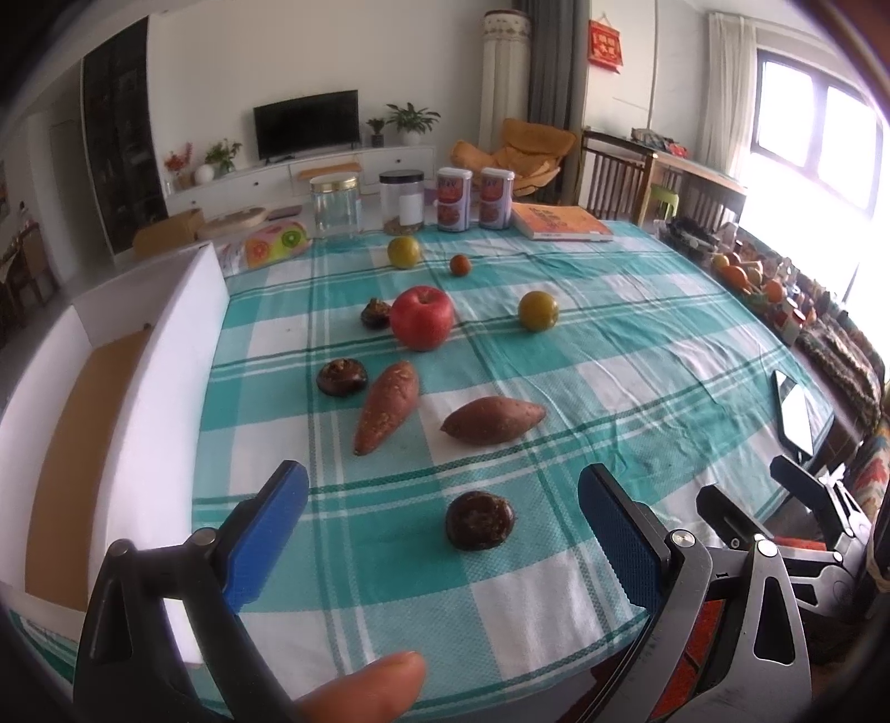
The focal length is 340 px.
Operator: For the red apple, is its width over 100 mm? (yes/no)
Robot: no
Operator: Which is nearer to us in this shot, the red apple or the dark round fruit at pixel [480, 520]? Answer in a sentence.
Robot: Of the red apple and the dark round fruit at pixel [480, 520], the one in front from the camera's view is the dark round fruit.
